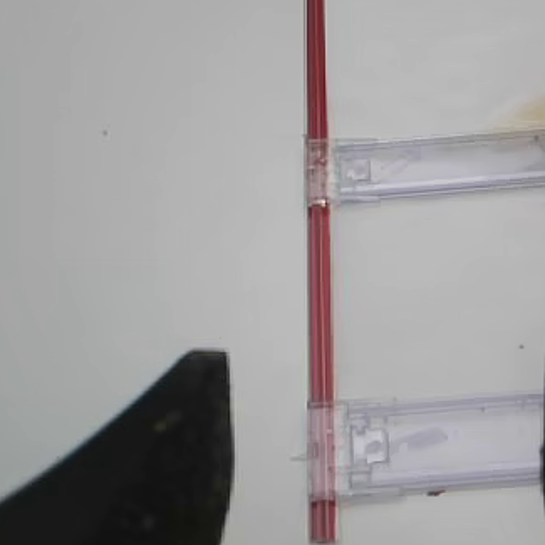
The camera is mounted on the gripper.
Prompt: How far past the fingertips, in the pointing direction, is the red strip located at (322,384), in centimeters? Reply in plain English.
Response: To be level with the red strip located at (322,384), the gripper must still advance 19.7 cm.

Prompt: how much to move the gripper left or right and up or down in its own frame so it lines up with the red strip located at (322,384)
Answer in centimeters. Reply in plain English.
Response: Aligning the claw with the red strip located at (322,384) in the gripper's own frame takes 2.5 cm to the left and 12.5 cm down.

